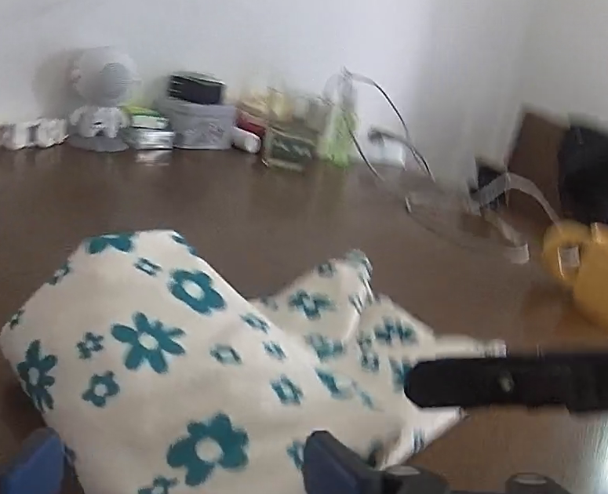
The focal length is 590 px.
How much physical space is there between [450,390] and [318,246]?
14.00 inches

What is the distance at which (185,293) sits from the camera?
25.7cm

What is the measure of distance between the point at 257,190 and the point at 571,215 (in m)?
0.889

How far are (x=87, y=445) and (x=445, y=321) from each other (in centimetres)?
33.7

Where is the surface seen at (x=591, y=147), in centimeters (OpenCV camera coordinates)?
(67.4, -23.7, 122.1)

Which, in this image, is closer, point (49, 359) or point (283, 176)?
point (49, 359)

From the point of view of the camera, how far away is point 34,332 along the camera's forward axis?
23.7 centimetres

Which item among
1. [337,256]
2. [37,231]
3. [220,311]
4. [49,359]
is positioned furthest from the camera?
[337,256]

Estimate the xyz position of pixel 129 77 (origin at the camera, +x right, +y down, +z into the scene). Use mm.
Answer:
(-214, -221, 701)

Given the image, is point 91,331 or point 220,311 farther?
point 220,311

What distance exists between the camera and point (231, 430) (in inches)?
8.17

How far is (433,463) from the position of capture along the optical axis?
0.295 metres

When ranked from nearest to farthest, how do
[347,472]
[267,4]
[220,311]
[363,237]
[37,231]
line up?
[347,472] → [220,311] → [37,231] → [363,237] → [267,4]

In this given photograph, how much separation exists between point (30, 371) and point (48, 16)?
23.10 inches

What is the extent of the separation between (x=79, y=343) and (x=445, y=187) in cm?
85.3

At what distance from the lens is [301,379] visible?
0.813 ft

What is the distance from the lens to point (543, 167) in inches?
53.79

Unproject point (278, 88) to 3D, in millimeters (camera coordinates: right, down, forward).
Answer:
(-38, -275, 986)

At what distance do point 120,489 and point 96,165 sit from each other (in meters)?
0.520

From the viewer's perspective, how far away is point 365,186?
0.835m

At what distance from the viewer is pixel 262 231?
0.556 meters

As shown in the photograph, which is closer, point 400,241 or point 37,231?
point 37,231

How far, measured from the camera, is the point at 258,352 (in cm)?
24.7
